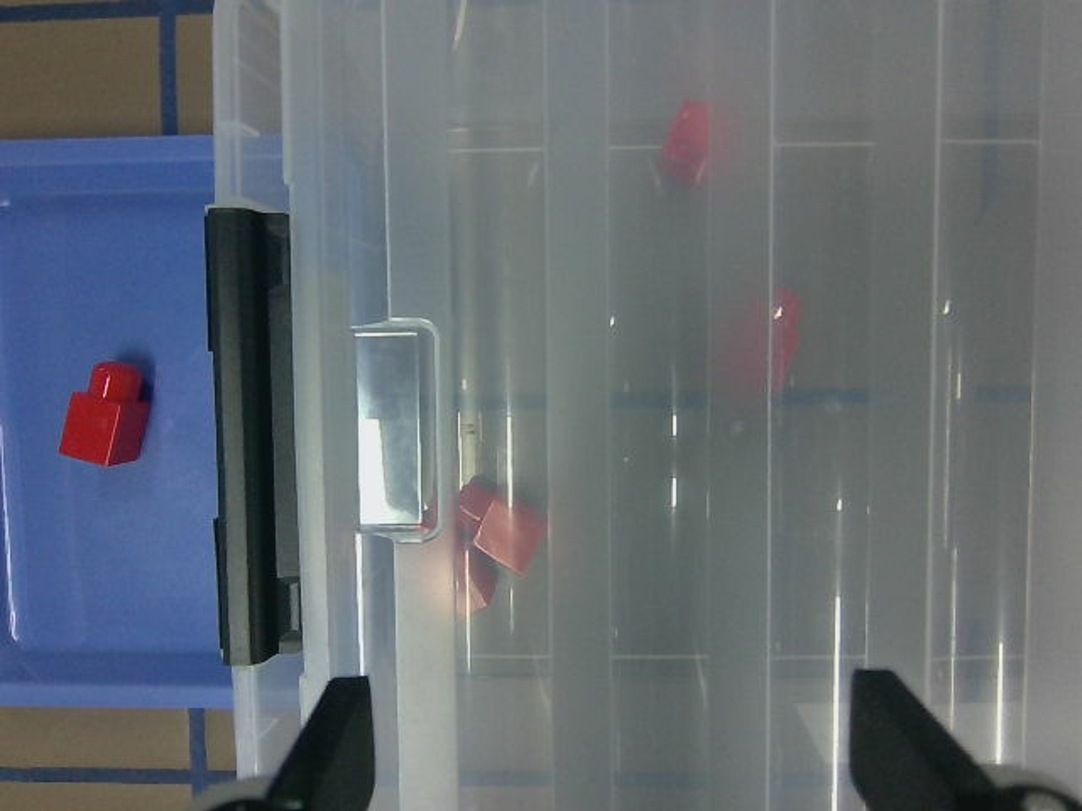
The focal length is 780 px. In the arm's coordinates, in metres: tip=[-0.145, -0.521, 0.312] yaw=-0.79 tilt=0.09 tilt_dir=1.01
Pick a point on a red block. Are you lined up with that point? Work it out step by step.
Red block: pixel (107, 414)
Going straight down, the gripper lands at: (582, 493)
Gap right in the image: about -0.269 m
Gap up in the image: about 0.053 m
Image right, in the arm's axes = (cos(yaw), sin(yaw)) = (cos(-0.79), sin(-0.79)) = (0.704, -0.710)
Image up, in the arm's axes = (-sin(yaw), cos(yaw)) = (0.710, 0.704)
Move = gap right * image right + gap up * image up = -0.269 * (0.704, -0.710) + 0.053 * (0.710, 0.704) = (-0.152, 0.228) m
Goal = tip + move = (-0.145, -0.521) + (-0.152, 0.228) = (-0.297, -0.293) m
Length of the move = sqrt((-0.152)^2 + 0.228^2) = 0.274 m
Lined up (within 0.02 m)? 0.274 >= 0.02, so no
